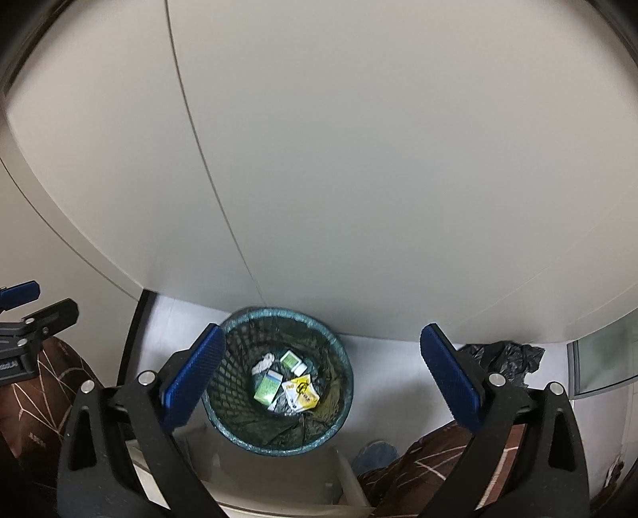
(1) How far back from the lens is point (183, 383)? Answer in a sentence.
Solution: In this image, the depth of point (183, 383) is roughly 6.6 cm.
(2) More than 30 cm between the camera and point (170, 262)?
Solution: yes
(3) What's the camera's distance to point (357, 257)? Answer in a sentence.
Solution: Point (357, 257) is at a depth of 26.7 cm.
(4) Which one's nearer, point (443, 206) or point (464, 330)? Answer in a sentence.
Solution: In the comparison between point (443, 206) and point (464, 330), the closer to the camera is point (443, 206).
(5) What is the distance between the camera and point (169, 121)? Answer in a sentence.
Solution: The z-distance from the camera to point (169, 121) is 13.6 cm.
(6) Kindly provide the distance between point (443, 206) and point (357, 257). Answer in a sentence.
Solution: The actual distance between point (443, 206) and point (357, 257) is close to 11.5 cm.
(7) Estimate the distance from the camera to point (404, 446). Answer in a sentence.
Solution: In camera coordinates, point (404, 446) has a depth of 51.9 cm.
